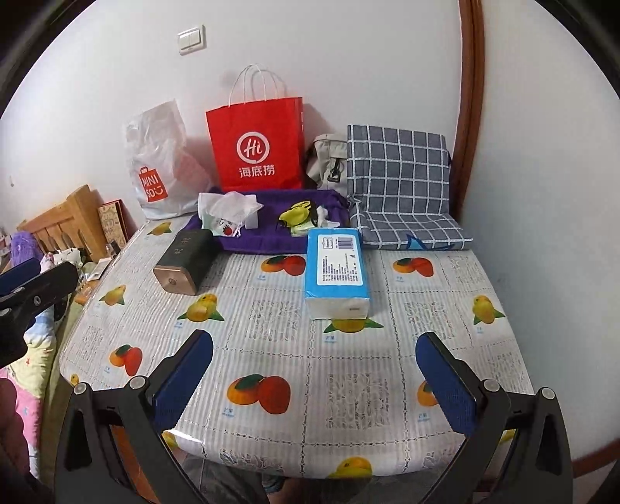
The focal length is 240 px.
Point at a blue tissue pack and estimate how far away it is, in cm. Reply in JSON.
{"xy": [334, 284], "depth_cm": 33.1}
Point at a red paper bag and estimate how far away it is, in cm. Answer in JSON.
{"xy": [257, 138], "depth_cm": 51.9}
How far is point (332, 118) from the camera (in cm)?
58.9
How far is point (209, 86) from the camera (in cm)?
50.4
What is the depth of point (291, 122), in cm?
49.5
